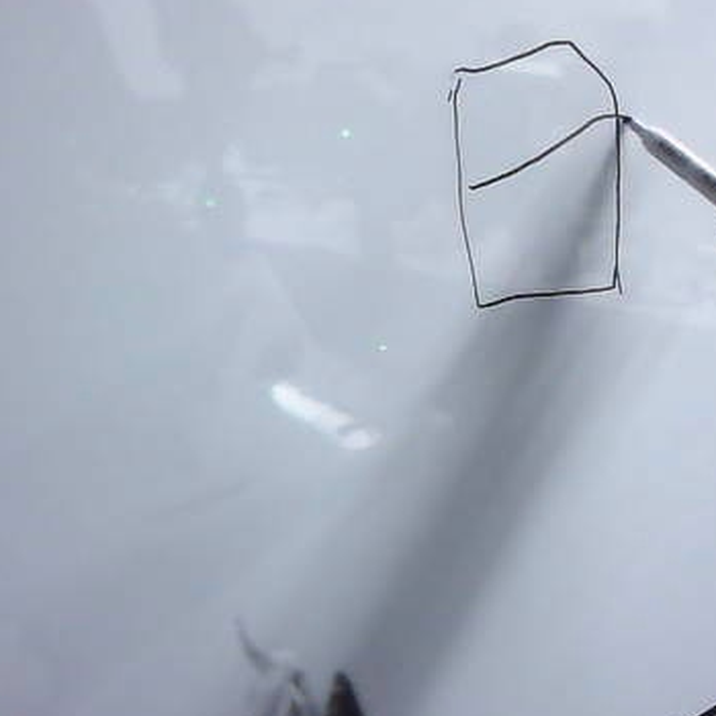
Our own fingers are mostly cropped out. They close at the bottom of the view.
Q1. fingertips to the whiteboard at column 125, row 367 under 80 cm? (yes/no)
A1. yes

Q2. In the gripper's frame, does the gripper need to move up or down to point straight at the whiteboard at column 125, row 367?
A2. down

